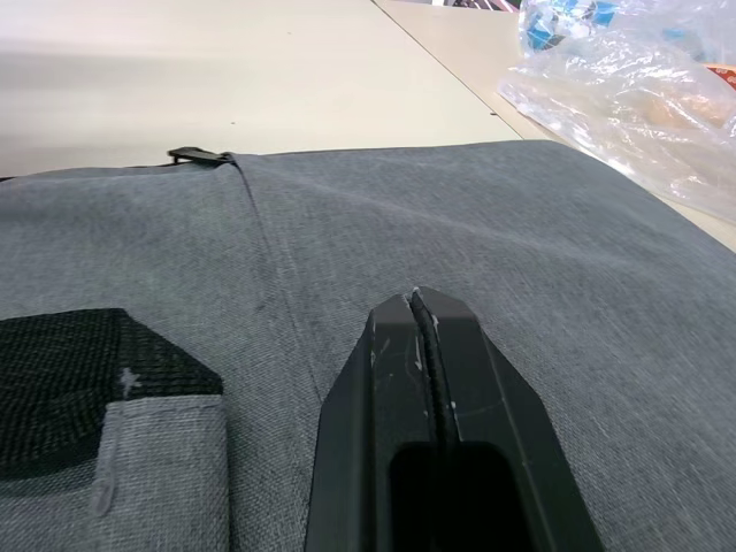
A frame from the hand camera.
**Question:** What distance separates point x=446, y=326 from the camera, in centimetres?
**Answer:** 7.4 cm

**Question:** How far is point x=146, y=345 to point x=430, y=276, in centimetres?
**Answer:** 6.7 cm

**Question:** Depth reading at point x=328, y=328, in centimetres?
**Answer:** 10.2 cm

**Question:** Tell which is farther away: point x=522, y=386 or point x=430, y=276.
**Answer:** point x=430, y=276

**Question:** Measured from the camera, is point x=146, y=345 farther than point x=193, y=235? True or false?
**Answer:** false

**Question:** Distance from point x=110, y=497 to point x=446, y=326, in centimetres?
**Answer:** 5.8 cm

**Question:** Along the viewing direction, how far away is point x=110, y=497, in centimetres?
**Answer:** 6.9 cm

